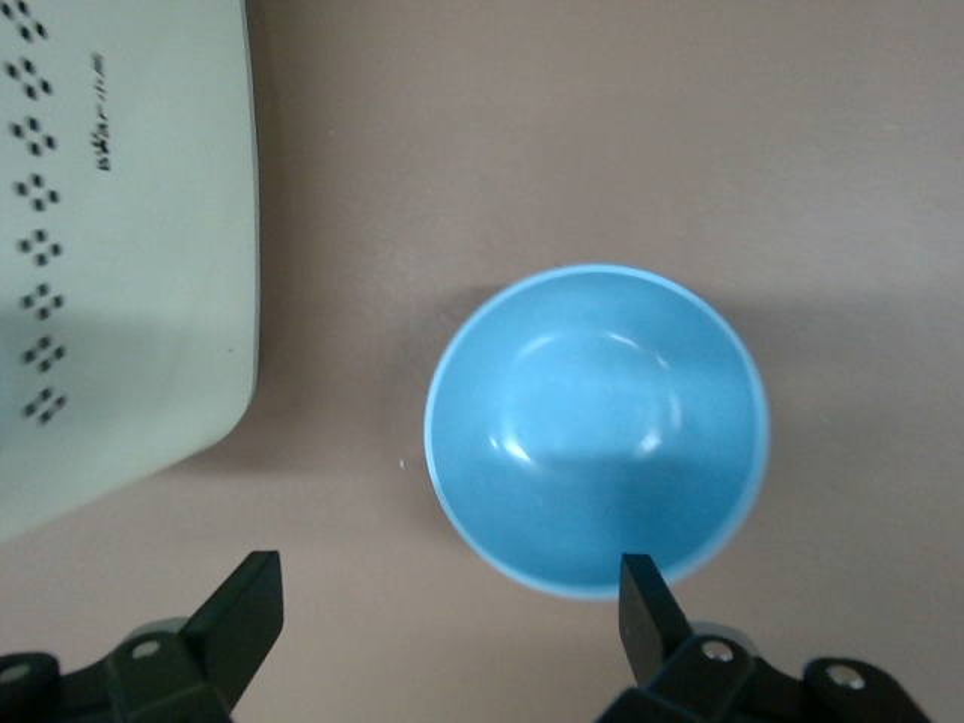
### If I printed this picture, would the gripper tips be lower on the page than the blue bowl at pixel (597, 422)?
yes

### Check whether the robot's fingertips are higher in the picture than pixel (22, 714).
yes

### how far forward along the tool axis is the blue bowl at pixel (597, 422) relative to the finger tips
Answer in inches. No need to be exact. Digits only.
4

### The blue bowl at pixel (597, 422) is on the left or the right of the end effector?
right

